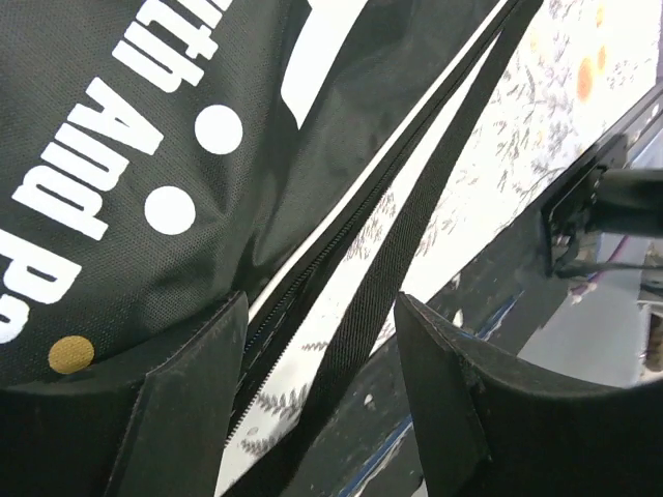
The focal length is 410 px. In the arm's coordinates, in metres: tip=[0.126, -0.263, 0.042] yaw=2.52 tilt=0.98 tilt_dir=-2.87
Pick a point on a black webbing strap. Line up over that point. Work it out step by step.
Black webbing strap: pixel (267, 478)
Going straight down, the gripper lands at: (282, 289)
Gap right in the image ≈ -0.006 m
Gap up in the image ≈ -0.089 m
Image right, in the arm's axes = (cos(yaw), sin(yaw)) = (cos(2.52), sin(2.52)) = (-0.813, 0.582)
Image up, in the arm's axes = (-sin(yaw), cos(yaw)) = (-0.582, -0.813)
Move = gap right × image right + gap up × image up = -0.006 × (-0.813, 0.582) + (-0.089) × (-0.582, -0.813) = (0.057, 0.069) m
Target = tip + move = (0.126, -0.263) + (0.057, 0.069) = (0.183, -0.194) m
Length of the move = √(0.057² + 0.069²) = 0.089 m
Lined up before the move (within 0.02 m)? 0.089 ≥ 0.02, so no
